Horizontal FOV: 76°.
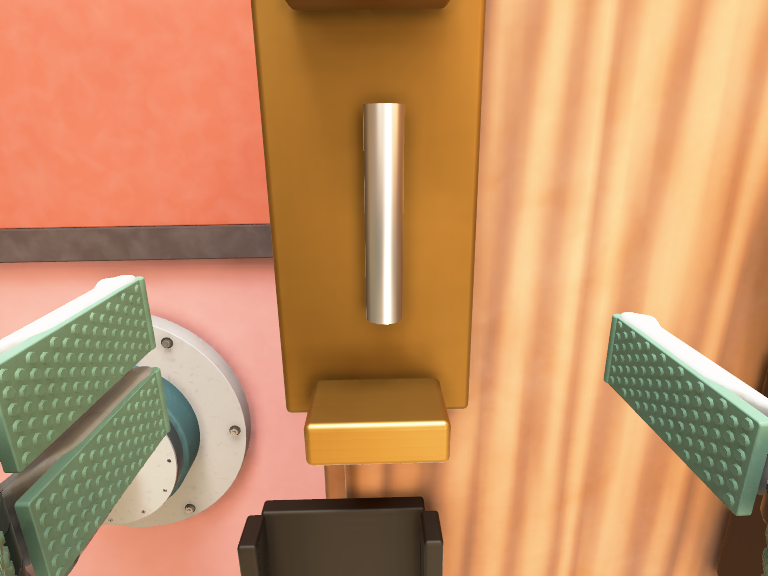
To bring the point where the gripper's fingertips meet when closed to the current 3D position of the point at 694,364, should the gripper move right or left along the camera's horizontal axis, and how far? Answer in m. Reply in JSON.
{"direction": "right", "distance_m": 0.085}

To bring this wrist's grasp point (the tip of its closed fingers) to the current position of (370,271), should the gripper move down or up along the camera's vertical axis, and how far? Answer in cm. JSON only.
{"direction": "up", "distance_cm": 3.0}

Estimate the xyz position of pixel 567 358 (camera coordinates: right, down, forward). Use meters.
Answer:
(0.095, 0.036, 0.253)

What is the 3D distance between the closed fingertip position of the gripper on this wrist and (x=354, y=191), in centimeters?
7.3

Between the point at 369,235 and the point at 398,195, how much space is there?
20mm

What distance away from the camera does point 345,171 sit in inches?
8.02

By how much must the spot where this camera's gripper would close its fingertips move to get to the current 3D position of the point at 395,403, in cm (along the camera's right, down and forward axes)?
(0.5, 2.6, 3.7)

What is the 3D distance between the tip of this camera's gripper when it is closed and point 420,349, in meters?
0.06

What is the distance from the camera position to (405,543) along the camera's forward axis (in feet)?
0.90

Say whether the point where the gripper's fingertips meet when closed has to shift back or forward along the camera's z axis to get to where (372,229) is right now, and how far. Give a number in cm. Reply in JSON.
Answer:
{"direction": "forward", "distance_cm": 2.3}

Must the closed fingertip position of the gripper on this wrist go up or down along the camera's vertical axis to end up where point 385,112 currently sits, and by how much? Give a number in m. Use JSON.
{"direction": "up", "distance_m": 0.089}

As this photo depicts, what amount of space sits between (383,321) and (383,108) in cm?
8.5

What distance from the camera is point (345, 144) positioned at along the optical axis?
20.0cm

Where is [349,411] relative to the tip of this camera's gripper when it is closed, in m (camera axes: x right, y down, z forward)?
(-0.015, 0.028, 0.031)

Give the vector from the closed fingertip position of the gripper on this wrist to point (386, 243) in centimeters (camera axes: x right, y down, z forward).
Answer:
(0.1, -4.1, 2.3)

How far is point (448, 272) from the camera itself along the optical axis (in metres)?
0.22

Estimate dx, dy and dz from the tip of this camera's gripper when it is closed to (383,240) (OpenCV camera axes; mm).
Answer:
(0, -43, 23)

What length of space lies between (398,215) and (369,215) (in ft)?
0.04

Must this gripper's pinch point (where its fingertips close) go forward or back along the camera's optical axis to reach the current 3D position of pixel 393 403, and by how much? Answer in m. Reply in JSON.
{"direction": "forward", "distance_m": 0.037}

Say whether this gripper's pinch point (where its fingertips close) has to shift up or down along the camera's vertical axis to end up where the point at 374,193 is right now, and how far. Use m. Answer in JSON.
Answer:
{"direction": "up", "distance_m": 0.061}
